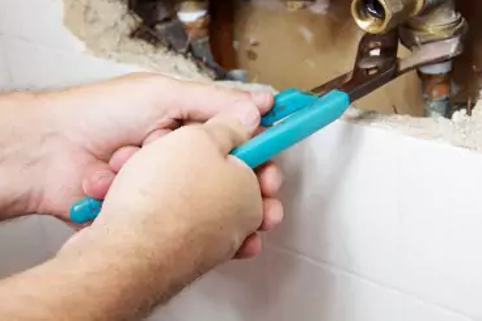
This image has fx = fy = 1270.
**Question:** How distant is the teal handle wrench seen at (317, 105) from the brass fitting seen at (388, 1)?
[1] 10.3 cm
[2] 16.0 cm
[3] 6.6 cm
[4] 24.9 cm
**Answer:** 3

**Question:** what length is the teal handle wrench seen at (317, 105)
[1] 22.5 cm
[2] 15.2 cm
[3] 6.9 cm
[4] 10.3 cm
**Answer:** 1

**Question:** What distance separates the brass fitting seen at (388, 1) from the camera?
[1] 107.6 cm
[2] 66.5 cm
[3] 41.1 cm
**Answer:** 2

